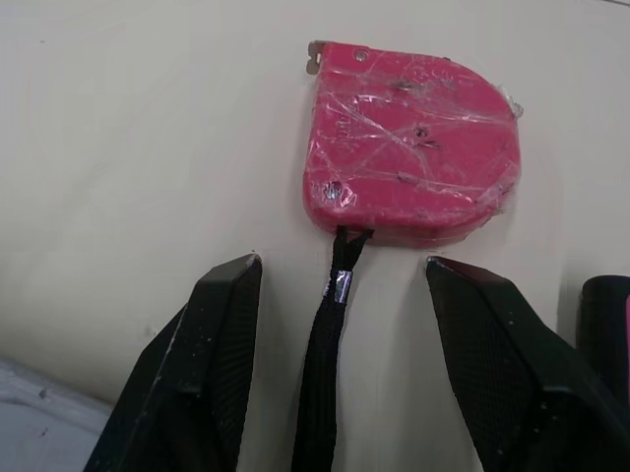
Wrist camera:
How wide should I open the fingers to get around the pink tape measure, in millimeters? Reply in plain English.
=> About 58 mm.
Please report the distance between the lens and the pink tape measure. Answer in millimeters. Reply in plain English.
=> Approximately 105 mm.
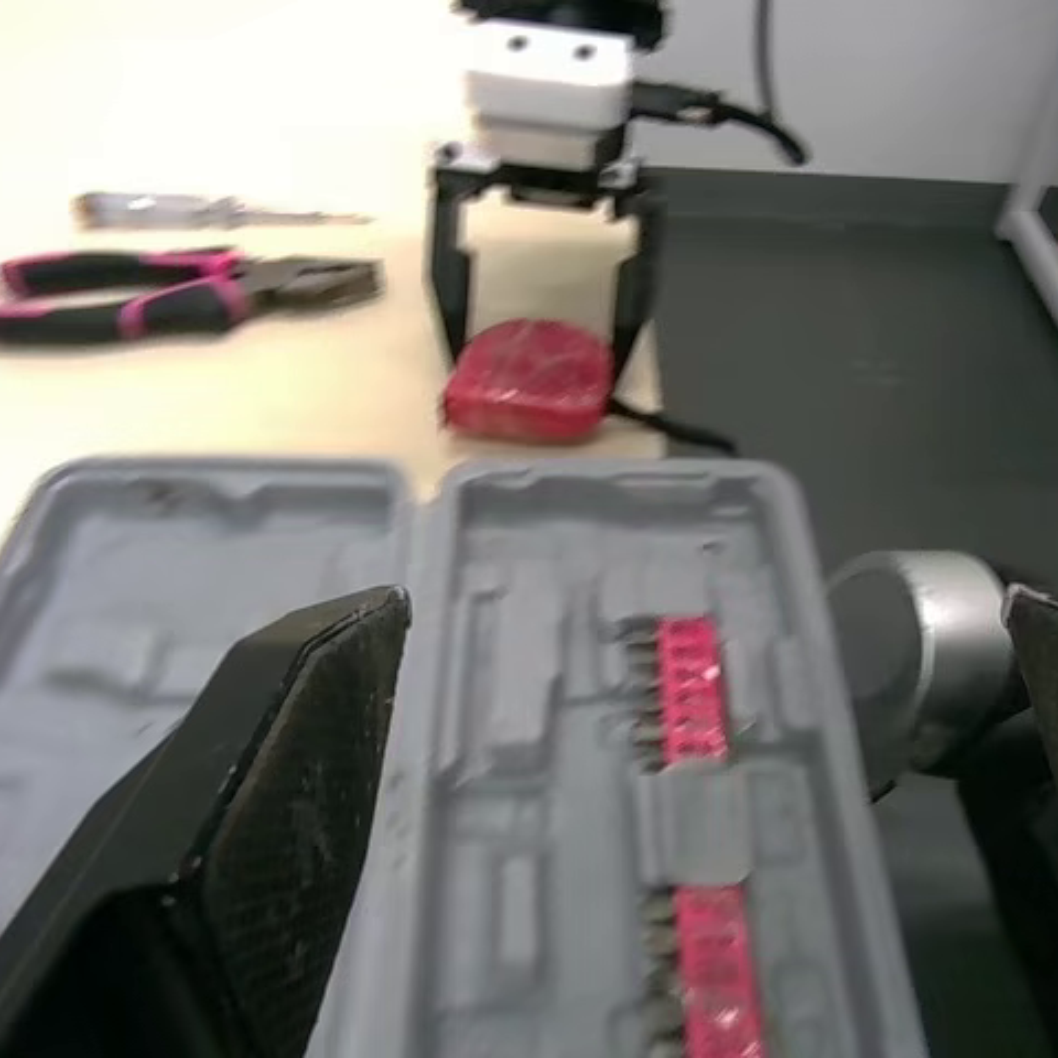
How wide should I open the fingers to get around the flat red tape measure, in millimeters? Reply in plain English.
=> About 60 mm.
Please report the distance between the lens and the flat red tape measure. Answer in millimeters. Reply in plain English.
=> Approximately 319 mm.
